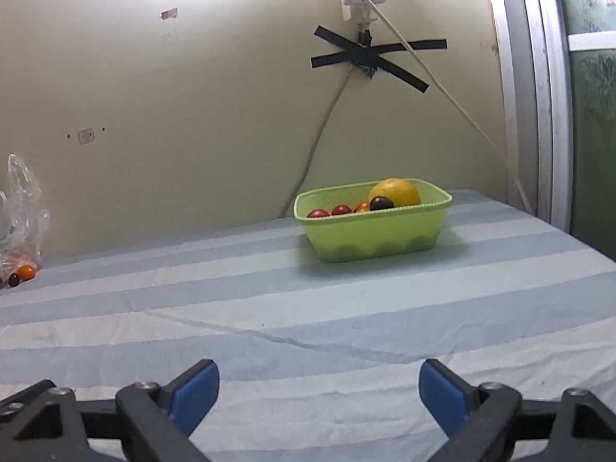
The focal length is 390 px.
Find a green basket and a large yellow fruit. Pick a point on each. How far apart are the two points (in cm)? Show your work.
Green basket: pixel (374, 237), depth ≈ 40.6 cm
Large yellow fruit: pixel (396, 192), depth ≈ 44.8 cm
Gap across the image ≈ 6.6 cm
Depth gap = 44.8 - 40.6 = 4.2 cm
Straight-line distance = √(gap across the image² + depth gap²) = √(6.6² + 4.2²) = 7.8 cm
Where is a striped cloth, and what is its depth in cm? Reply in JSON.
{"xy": [274, 314], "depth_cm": 34.4}
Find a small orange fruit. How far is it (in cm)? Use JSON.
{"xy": [27, 271], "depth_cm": 57.8}
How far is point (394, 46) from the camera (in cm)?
57.2
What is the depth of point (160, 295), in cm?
41.8
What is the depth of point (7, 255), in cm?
55.8
